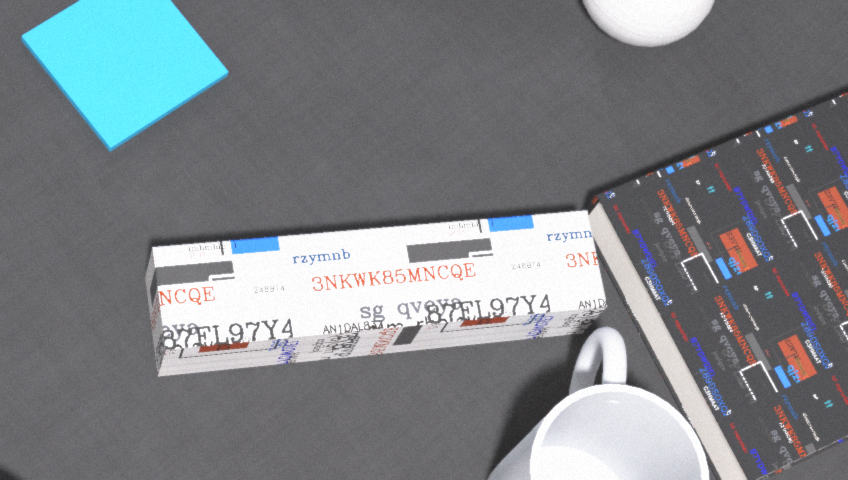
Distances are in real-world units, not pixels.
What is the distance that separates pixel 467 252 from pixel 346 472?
4.31 inches

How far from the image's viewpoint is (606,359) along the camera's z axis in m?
0.825

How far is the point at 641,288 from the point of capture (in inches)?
35.53

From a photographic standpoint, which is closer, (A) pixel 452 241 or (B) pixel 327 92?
(A) pixel 452 241

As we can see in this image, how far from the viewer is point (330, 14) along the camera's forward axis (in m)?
0.942

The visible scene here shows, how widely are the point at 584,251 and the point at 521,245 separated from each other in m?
0.029

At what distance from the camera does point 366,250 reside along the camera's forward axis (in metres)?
0.860

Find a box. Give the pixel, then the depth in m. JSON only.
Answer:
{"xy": [371, 291], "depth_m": 0.854}

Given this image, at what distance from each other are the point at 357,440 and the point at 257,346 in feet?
0.215

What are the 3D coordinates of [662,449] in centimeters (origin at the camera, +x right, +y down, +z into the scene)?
(10.0, 8.8, 83.3)

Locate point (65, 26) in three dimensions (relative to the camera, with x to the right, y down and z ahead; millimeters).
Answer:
(-163, -97, 906)

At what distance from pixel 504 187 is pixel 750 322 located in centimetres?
13.0

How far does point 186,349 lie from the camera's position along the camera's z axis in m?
0.831

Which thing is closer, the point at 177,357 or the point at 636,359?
the point at 177,357

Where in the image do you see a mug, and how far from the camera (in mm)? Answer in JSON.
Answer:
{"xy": [606, 429], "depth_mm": 853}

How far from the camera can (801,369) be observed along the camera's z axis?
89.5cm

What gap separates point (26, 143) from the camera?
0.887 metres

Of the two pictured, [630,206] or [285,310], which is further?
[630,206]

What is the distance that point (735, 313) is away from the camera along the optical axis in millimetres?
898
